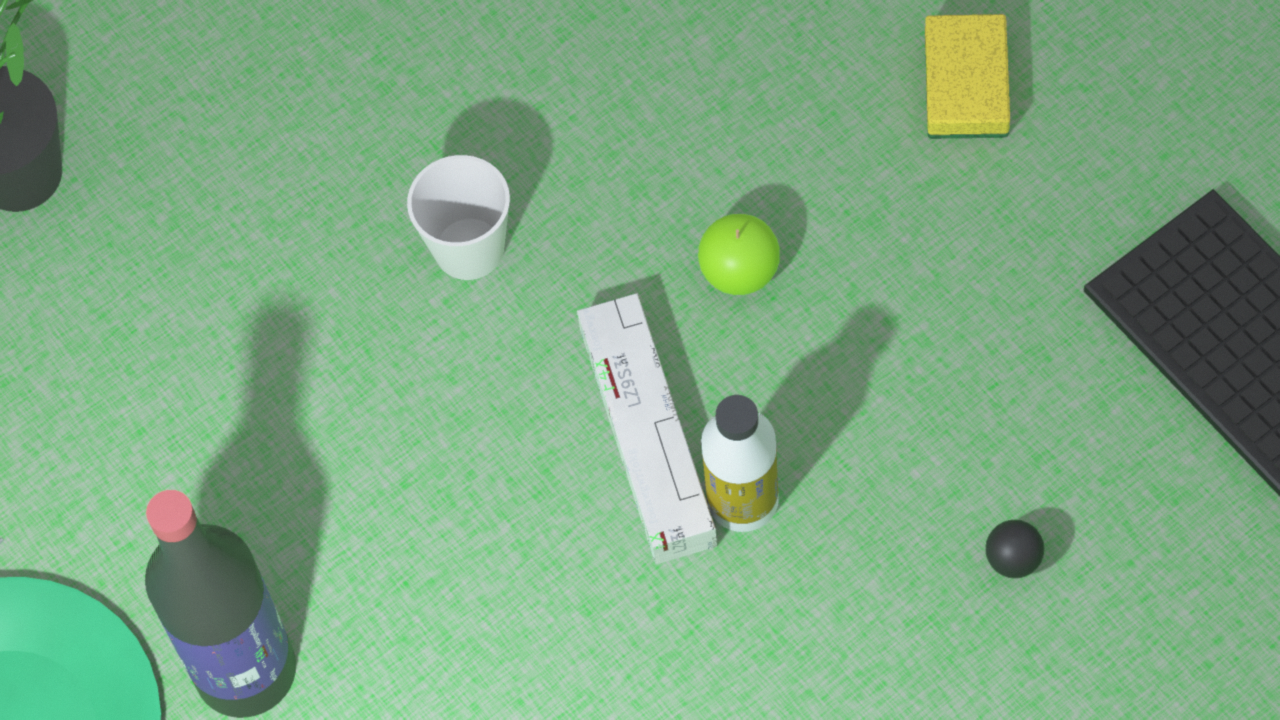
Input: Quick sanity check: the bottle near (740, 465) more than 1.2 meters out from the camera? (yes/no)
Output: Yes
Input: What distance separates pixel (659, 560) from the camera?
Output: 2.46 meters
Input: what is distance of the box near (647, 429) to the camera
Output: 2.47 meters
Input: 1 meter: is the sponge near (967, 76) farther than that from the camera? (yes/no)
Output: Yes
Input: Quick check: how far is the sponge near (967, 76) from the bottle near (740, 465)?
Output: 0.41 meters
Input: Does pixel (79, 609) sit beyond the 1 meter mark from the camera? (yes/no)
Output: Yes
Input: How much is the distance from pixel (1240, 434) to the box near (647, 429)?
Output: 0.44 meters
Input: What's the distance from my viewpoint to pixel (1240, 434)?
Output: 2.46 meters
